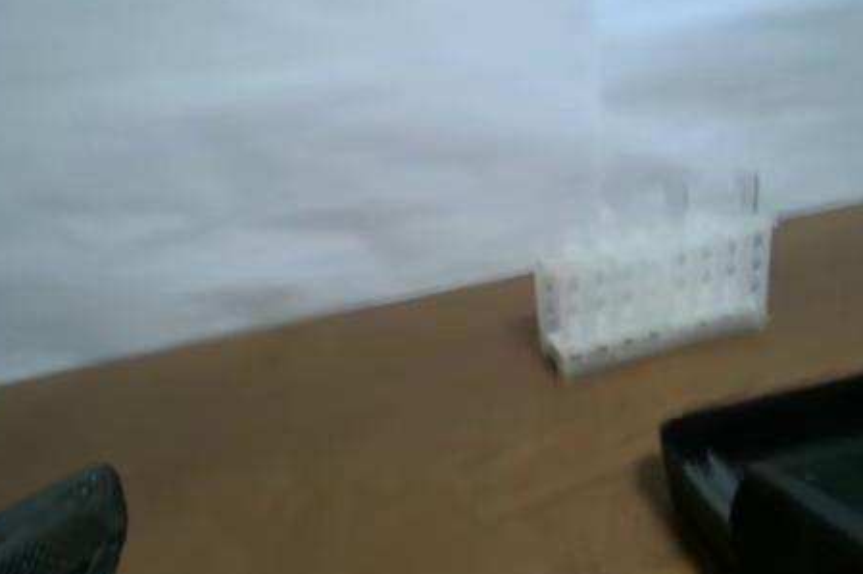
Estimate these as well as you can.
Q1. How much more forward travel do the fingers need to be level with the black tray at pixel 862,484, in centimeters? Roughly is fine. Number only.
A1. 20

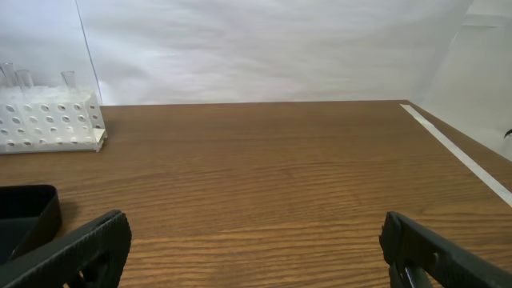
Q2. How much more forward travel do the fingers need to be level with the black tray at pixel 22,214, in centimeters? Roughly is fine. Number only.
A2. 15

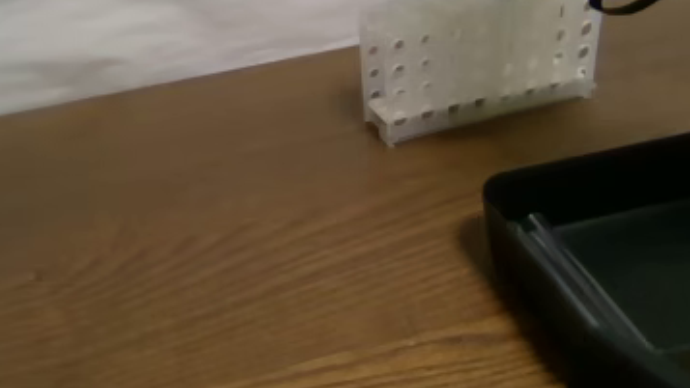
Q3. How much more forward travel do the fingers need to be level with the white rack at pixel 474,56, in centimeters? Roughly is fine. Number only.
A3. 38

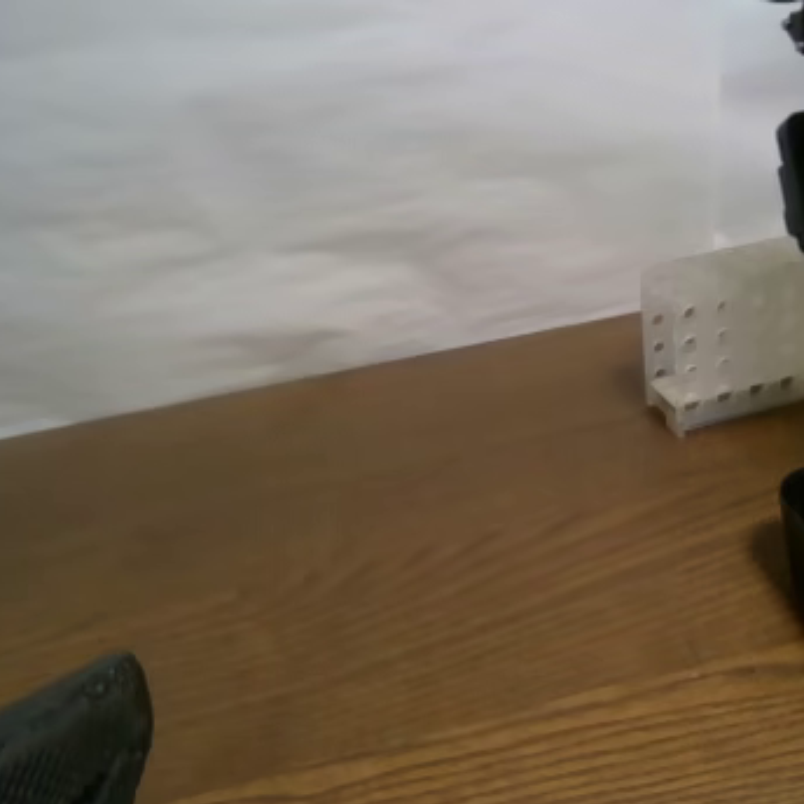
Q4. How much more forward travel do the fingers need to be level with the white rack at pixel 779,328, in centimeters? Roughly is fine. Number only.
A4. 38

